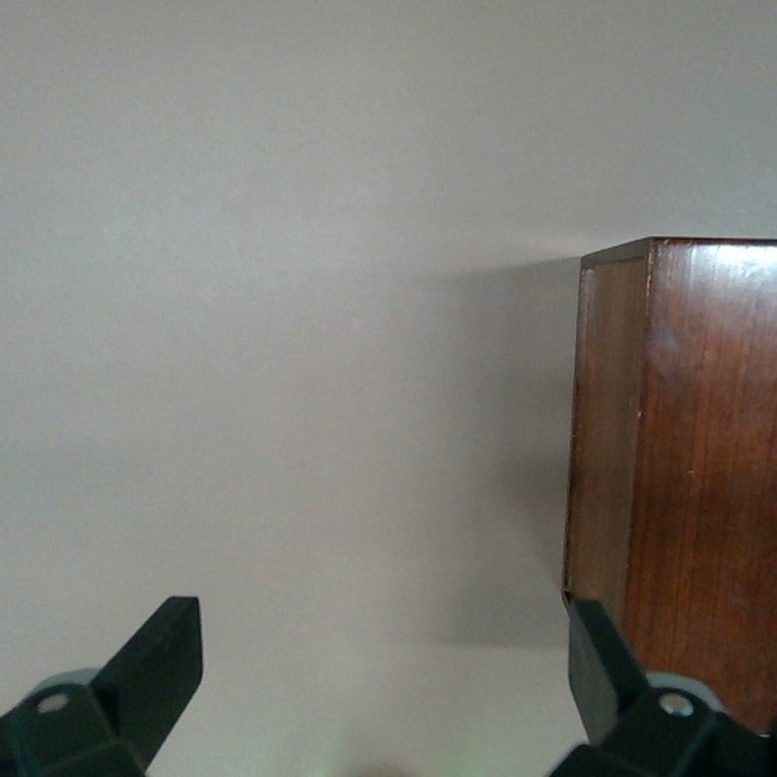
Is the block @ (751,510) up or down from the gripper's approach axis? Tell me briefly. Shift down.
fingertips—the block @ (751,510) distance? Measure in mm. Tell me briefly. Distance from the fingertips to the block @ (751,510): 343 mm.
